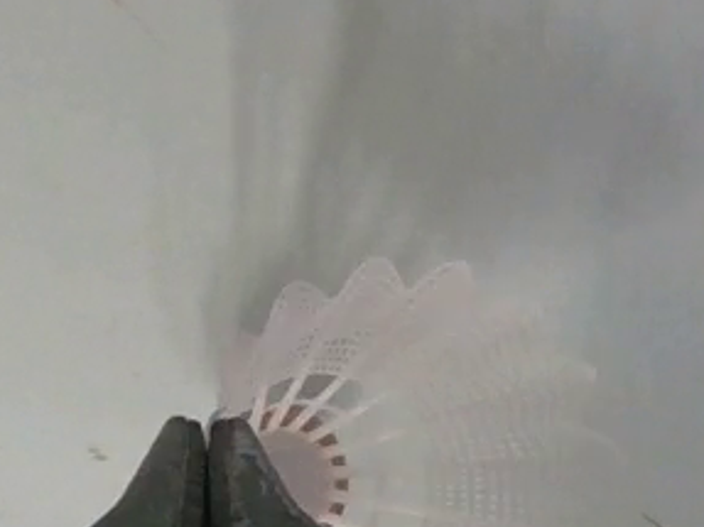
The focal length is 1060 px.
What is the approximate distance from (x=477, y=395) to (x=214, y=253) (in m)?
0.055

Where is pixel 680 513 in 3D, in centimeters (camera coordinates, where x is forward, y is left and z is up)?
(19.9, -5.9, -4.6)

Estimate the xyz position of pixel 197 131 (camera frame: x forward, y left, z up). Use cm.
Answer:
(18.9, 2.8, 2.4)

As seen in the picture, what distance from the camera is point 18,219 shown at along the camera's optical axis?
0.208m

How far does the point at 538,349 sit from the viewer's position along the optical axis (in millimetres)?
191

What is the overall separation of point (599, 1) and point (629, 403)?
0.070 m

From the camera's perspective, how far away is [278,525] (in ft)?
0.326

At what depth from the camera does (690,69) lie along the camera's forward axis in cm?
16.4

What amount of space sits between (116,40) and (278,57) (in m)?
0.030

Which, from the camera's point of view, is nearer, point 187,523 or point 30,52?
point 187,523

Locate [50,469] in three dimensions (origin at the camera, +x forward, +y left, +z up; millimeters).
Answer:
(237, 70, -48)

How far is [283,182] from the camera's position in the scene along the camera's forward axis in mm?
189

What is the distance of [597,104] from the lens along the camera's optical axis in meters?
0.170

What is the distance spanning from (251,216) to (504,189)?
4.6 cm

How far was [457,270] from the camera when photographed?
188 mm

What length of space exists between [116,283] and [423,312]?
0.062 meters

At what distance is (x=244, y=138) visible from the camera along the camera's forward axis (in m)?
0.188

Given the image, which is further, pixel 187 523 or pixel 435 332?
pixel 435 332

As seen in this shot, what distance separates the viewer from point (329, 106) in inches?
7.13
